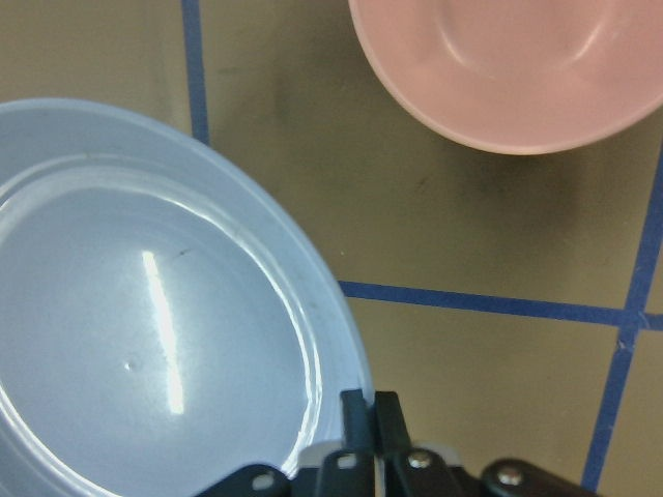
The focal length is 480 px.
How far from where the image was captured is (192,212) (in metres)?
0.192

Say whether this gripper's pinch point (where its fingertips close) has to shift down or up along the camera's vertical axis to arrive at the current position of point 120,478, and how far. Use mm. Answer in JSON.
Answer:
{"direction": "down", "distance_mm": 45}

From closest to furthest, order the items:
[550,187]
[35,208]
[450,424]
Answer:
[35,208], [550,187], [450,424]

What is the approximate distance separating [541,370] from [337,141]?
6.82 inches

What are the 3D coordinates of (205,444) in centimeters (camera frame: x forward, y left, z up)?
(21.0, 5.8, -8.8)

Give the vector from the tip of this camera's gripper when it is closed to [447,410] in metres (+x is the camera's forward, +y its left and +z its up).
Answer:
(0.134, -0.056, -0.041)

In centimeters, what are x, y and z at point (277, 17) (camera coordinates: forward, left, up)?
(24.2, 3.1, 11.5)

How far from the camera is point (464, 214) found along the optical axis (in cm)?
25.4

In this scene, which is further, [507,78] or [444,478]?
[507,78]

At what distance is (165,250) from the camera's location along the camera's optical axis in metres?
0.200

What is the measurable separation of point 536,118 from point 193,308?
16.6 centimetres

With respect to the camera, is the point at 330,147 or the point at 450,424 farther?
the point at 450,424

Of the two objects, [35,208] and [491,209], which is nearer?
[35,208]

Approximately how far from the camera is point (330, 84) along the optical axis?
0.247 m

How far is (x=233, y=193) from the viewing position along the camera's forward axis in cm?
18.1

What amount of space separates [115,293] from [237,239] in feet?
0.199

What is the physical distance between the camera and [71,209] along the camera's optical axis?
0.635ft

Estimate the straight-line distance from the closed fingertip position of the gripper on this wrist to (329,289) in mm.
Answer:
49

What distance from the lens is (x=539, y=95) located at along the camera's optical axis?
21.2 cm

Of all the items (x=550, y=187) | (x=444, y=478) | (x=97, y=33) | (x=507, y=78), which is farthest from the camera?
(x=97, y=33)

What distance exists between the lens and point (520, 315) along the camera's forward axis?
0.266m

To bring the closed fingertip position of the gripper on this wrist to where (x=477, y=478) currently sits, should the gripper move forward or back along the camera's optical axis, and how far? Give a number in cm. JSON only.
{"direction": "back", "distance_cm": 5.3}

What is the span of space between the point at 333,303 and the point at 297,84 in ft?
0.425

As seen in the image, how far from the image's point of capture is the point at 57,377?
0.684 ft

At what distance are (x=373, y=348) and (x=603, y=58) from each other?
0.190 meters

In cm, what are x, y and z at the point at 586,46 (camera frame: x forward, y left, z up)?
(20.9, -10.9, 8.7)

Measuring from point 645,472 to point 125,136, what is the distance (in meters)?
0.330
